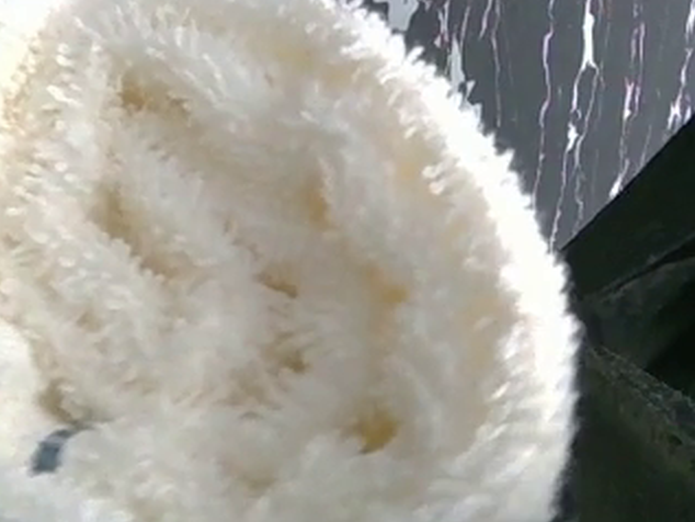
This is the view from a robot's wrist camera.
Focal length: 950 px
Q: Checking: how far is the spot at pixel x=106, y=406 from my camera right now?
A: about 89 mm
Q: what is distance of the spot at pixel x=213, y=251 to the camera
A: about 94 mm
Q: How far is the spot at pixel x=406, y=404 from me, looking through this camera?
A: about 89 mm
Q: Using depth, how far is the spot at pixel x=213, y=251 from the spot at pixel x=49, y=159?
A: about 20 mm
